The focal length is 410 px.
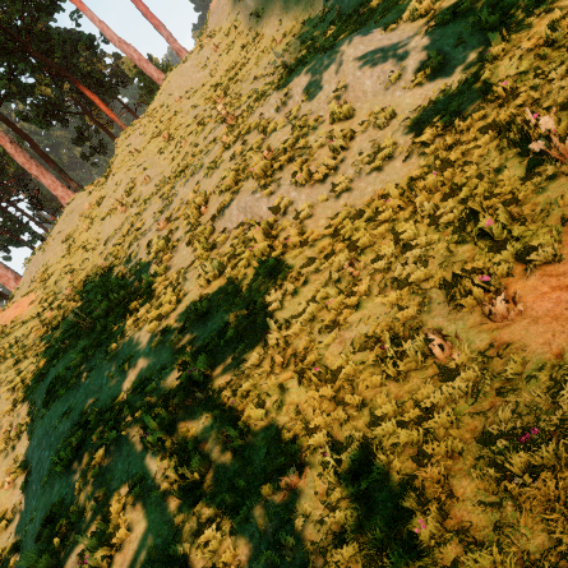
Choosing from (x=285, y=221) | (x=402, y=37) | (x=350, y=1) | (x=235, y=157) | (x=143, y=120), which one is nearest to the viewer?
(x=285, y=221)

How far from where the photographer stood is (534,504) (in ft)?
10.6

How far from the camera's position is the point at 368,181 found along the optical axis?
8.83 metres

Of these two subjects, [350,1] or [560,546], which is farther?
[350,1]

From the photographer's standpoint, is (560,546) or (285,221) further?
(285,221)

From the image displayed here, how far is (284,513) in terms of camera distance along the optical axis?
4.56m

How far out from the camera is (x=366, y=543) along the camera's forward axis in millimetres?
3825

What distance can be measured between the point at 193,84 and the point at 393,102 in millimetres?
17207

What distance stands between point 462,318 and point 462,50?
7074mm

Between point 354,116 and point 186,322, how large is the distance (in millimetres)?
6353

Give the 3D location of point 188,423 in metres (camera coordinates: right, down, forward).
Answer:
(-1.59, 2.32, 6.53)

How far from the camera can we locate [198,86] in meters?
23.4

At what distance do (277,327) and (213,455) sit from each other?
2.28 metres

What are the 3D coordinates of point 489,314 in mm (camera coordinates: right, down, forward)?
(2438, 385, 4876)

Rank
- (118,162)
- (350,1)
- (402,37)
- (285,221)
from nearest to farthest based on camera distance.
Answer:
(285,221) → (402,37) → (350,1) → (118,162)

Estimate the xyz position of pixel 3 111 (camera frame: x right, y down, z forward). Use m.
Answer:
(-54.92, -33.13, 82.84)

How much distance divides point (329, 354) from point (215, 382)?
2184mm

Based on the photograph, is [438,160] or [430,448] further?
[438,160]

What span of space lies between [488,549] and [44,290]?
20.2 metres

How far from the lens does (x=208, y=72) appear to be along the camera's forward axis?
2350 centimetres

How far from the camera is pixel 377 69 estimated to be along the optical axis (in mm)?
10672

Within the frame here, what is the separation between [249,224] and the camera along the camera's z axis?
10332 mm

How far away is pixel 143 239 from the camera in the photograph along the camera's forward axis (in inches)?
579
